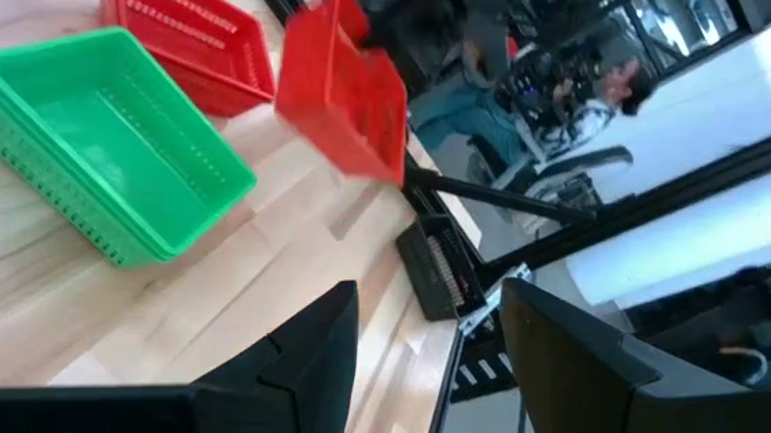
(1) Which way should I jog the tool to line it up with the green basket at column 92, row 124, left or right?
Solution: I'm going with left.
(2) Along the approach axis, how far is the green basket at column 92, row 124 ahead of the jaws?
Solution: It's 256 mm.
